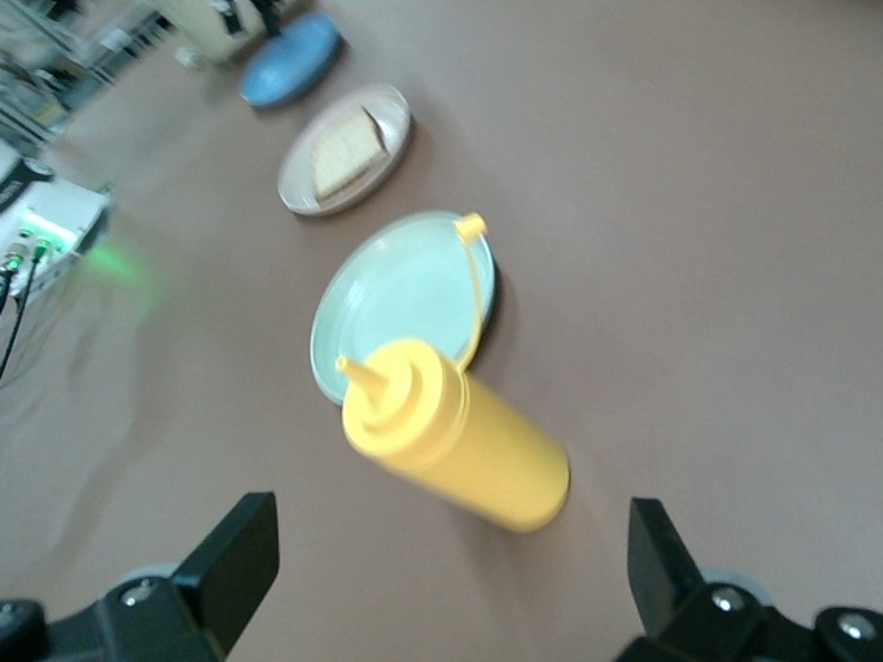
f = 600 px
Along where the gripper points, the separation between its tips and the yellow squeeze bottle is 113 millimeters.
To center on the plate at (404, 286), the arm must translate left.
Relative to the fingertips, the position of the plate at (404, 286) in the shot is higher.
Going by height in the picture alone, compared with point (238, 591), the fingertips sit higher.
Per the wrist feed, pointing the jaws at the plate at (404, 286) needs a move up.
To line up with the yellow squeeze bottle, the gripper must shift left.
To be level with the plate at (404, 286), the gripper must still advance 414 millimeters.
